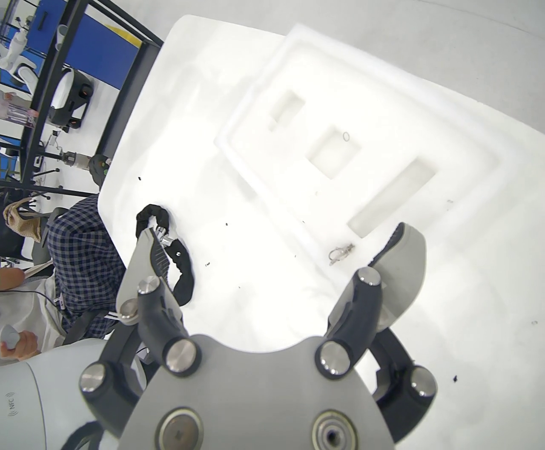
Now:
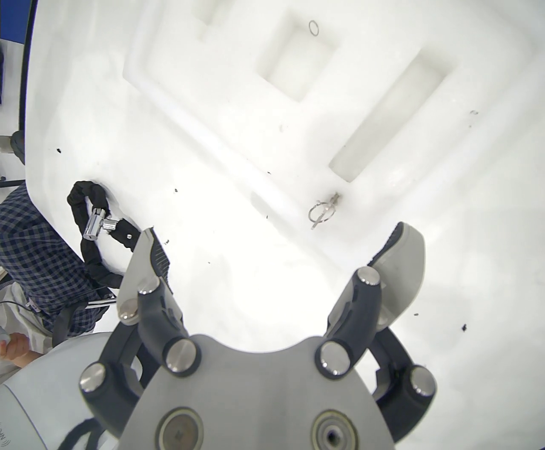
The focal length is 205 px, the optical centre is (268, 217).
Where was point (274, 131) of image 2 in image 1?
[311, 194]
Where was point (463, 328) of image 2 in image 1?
[454, 379]
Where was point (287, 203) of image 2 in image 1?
[313, 248]
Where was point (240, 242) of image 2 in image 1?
[269, 273]
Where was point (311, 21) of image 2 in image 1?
[345, 132]
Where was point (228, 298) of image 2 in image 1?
[248, 323]
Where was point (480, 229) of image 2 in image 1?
[465, 289]
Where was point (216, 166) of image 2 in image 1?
[262, 212]
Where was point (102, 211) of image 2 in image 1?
[164, 230]
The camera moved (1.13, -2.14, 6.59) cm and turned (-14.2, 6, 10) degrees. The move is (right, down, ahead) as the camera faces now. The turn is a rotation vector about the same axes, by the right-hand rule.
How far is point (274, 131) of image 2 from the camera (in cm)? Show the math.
In image 1: (311, 194)
Lens distortion: small
With the camera's turn undone = (311, 194) rotated by (14.2, -6, -10) degrees = (282, 135)
Parallax in x = 282 − 274 = 8 px, too small to triangulate
Estimated depth ≈ 17.3 cm
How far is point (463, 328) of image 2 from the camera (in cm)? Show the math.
In image 1: (454, 379)
Lens distortion: too large to triangulate
Estimated depth ≈ 17.3 cm
